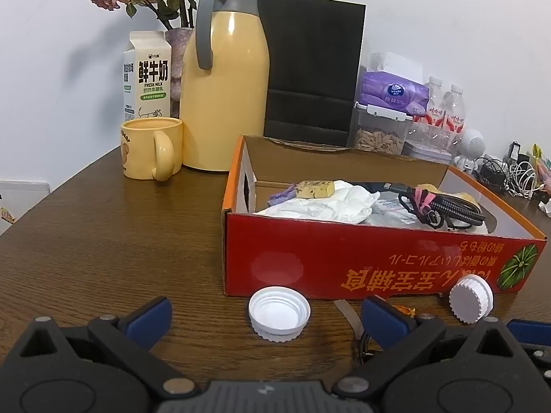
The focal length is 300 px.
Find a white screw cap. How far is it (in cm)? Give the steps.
Location: (279, 314)
Edges: (248, 314), (310, 314)
Apparent span = 310 − 248 = 62 px
Real span ≈ 4.1 cm
Depth = focal length × real span / apparent span = 300 × 4.1 / 62 = 19.8 cm
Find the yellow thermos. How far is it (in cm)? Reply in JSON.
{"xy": [226, 91], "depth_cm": 39.1}
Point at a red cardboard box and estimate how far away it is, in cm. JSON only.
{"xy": [369, 266], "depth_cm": 20.5}
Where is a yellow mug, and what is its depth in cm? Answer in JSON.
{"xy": [152, 149], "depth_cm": 37.6}
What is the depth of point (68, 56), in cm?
55.7
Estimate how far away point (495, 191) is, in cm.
59.3
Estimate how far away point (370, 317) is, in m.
0.127
